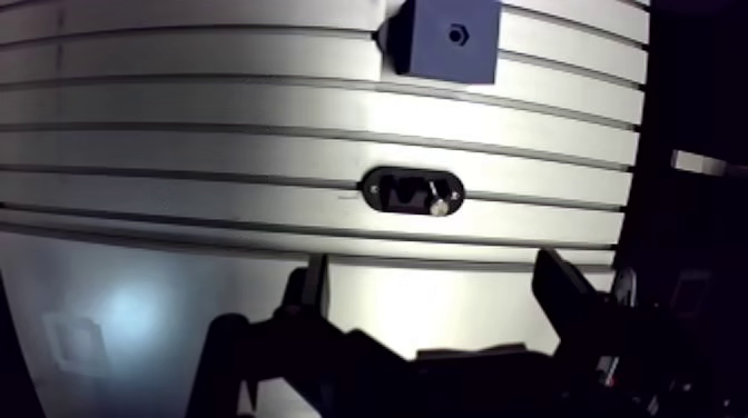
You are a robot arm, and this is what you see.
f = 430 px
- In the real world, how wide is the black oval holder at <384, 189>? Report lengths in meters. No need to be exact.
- roughly 0.05 m
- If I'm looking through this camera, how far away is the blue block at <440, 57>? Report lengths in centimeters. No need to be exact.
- roughly 33 cm
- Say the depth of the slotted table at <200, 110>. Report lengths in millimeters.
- roughly 396 mm
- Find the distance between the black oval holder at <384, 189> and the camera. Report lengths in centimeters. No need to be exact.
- roughly 41 cm
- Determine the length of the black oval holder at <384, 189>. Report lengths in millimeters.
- roughly 109 mm
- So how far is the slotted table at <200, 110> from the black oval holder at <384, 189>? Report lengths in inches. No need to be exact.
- roughly 8 in
